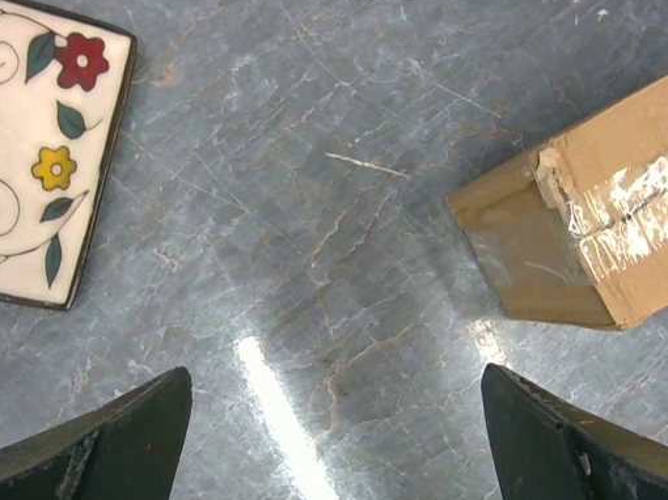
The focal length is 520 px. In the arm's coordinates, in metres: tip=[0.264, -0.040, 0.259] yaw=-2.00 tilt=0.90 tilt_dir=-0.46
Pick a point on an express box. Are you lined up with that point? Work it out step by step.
Express box: at (621, 216)
Going straight down, the gripper lands at: (326, 340)
Gap right in the picture ≈ 0.158 m
Gap up in the picture ≈ 0.071 m
Picture right, in the arm's axes = (cos(yaw), sin(yaw)) = (cos(-2.00), sin(-2.00)) = (-0.416, -0.909)
Picture up, in the arm's axes = (-sin(yaw), cos(yaw)) = (0.909, -0.416)
Move = gap right × picture right + gap up × picture up = 0.158 × (-0.416, -0.909) + 0.071 × (0.909, -0.416) = (-0.001, -0.173) m
Target = tip + move = (0.264, -0.040) + (-0.001, -0.173) = (0.263, -0.213) m
Length of the move = √((-0.001)² + (-0.173)²) = 0.173 m
Lined up (within 0.02 m)? 0.173 ≥ 0.02, so no
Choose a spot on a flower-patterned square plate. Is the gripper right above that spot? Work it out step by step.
Flower-patterned square plate: at (5, 138)
Going straight down, the gripper lands at: (326, 340)
Gap right in the picture ≈ -0.236 m
Gap up in the picture ≈ 0.151 m
Picture right, in the arm's axes = (cos(yaw), sin(yaw)) = (cos(-2.00), sin(-2.00)) = (-0.416, -0.909)
Picture up, in the arm's axes = (-sin(yaw), cos(yaw)) = (0.909, -0.416)
Move = gap right × picture right + gap up × picture up = -0.236 × (-0.416, -0.909) + 0.151 × (0.909, -0.416) = (0.235, 0.152) m
Target = tip + move = (0.264, -0.040) + (0.235, 0.152) = (0.499, 0.112) m
Length of the move = √(0.235² + 0.152²) = 0.280 m
Lined up (within 0.02 m)? 0.280 ≥ 0.02, so no
